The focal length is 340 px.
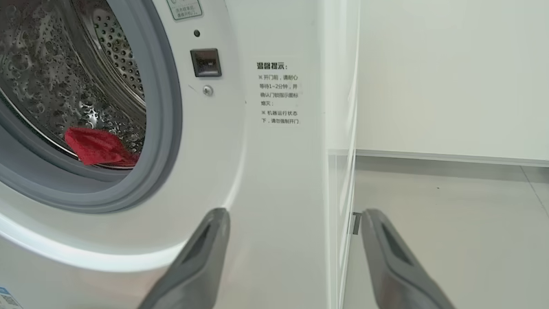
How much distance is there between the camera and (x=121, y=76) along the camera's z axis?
688 millimetres

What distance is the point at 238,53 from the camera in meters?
0.230

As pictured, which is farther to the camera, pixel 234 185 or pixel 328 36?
pixel 234 185

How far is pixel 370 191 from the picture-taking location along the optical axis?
2.808 ft

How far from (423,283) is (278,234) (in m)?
0.234

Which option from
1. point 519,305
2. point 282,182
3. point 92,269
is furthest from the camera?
point 519,305

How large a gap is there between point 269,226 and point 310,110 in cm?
11.7

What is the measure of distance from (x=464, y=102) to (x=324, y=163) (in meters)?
0.656

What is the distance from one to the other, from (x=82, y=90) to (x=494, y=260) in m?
0.833

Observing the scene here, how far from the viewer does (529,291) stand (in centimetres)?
54.9

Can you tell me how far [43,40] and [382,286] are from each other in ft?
2.221

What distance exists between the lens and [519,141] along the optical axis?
0.777 meters

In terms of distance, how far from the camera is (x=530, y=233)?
2.199ft

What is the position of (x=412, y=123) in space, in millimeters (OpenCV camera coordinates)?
(335, -73, 822)

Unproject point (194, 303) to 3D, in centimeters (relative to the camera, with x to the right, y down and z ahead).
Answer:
(-1.8, 3.3, 7.2)

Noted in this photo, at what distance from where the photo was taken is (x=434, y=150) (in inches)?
33.09

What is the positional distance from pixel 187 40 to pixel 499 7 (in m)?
0.671

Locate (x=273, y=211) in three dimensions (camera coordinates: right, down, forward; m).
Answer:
(-0.001, 0.049, 0.288)

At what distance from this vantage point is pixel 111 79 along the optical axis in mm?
688

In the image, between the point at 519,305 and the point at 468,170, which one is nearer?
the point at 519,305

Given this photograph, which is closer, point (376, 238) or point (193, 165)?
point (376, 238)

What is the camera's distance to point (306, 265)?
1.025 ft

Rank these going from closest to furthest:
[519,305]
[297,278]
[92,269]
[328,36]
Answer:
[328,36] → [297,278] → [92,269] → [519,305]
